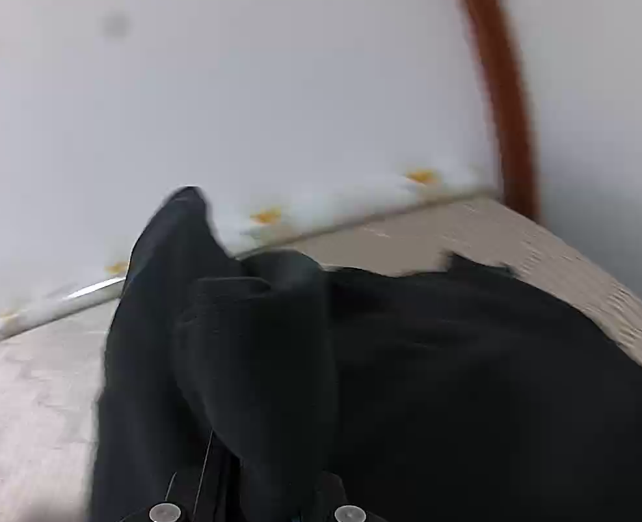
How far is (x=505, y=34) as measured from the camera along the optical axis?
0.520 m

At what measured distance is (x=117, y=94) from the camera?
518 millimetres

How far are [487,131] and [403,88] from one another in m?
0.163

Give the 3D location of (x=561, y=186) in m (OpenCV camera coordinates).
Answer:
(0.382, -0.133, 0.547)

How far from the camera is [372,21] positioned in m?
0.544

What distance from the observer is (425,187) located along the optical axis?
584 millimetres

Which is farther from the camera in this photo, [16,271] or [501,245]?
[16,271]

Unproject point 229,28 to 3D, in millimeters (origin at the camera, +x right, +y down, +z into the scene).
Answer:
(-118, -353, 517)

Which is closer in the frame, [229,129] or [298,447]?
[298,447]

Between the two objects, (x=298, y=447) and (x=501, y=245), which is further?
(x=501, y=245)

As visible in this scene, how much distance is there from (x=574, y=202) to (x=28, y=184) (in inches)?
33.97

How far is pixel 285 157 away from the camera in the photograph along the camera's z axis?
593mm

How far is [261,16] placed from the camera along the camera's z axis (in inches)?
20.39

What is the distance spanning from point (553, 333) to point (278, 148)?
46.1 cm

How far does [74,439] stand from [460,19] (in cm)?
77.7

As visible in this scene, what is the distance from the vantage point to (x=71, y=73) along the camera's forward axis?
0.488 meters

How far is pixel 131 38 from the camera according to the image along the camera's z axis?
49.3cm

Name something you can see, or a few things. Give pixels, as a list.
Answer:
- black garment (477, 385)
